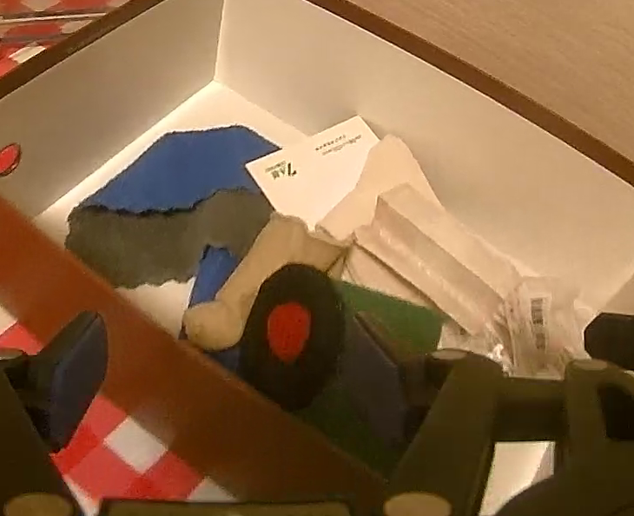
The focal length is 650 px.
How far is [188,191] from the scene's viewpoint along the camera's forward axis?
0.380m

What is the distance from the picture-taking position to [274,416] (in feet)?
0.707

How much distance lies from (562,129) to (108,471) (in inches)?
12.12

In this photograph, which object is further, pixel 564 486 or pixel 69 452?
pixel 69 452

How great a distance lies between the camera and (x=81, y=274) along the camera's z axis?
232 mm

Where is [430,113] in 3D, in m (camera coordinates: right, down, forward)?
(0.073, -0.089, 0.398)

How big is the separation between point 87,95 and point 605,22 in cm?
32.8

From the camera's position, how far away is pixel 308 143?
1.338 ft

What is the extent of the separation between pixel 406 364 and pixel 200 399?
0.143 metres

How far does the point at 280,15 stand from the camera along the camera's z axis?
1.330 ft

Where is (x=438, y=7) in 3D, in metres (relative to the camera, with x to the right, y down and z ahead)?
(0.091, -0.177, 0.438)

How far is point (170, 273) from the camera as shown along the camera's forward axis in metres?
0.368

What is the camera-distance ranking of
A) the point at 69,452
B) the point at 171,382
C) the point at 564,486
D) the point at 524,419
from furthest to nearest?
the point at 69,452 → the point at 171,382 → the point at 524,419 → the point at 564,486

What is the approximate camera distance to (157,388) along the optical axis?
0.263m

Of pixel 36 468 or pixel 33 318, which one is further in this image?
pixel 33 318

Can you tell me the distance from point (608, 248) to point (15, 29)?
45.9 centimetres

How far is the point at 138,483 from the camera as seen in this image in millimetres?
300

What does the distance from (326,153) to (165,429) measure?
0.201 m

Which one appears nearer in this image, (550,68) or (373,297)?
(373,297)

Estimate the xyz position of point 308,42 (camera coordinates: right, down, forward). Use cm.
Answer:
(-0.4, -14.1, 41.0)

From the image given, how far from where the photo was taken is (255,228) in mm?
362

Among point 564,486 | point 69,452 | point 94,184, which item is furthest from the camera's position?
point 94,184

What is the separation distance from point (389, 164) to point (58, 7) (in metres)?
0.285
